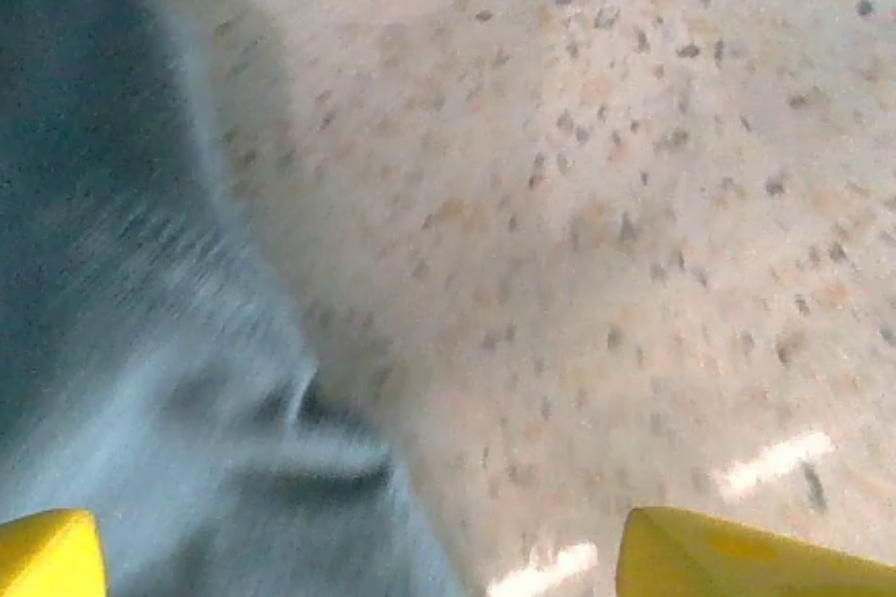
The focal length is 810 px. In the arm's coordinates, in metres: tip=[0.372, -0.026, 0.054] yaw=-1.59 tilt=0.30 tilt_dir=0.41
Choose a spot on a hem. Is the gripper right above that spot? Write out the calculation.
Hem: at (283, 449)
Where the gripper would land: (391, 409)
Error right in the image ≈ -0.019 m
Error up in the image ≈ -0.007 m
Image right, in the arm's axes = (cos(yaw), sin(yaw)) = (cos(-1.59), sin(-1.59)) = (-0.019, -1.000)
Image up, in the arm's axes = (-sin(yaw), cos(yaw)) = (1.000, -0.019)
Move = error right × image right + error up × image up = -0.019 × (-0.019, -1.000) + (-0.007) × (1.000, -0.019) = (-0.007, 0.019) m
Target = tip + move = (0.372, -0.026) + (-0.007, 0.019) = (0.365, -0.007) m
Length of the move = √((-0.007)² + 0.019²) = 0.02025 m
Lined up (within 0.02 m)? 0.02025 ≥ 0.02, so no
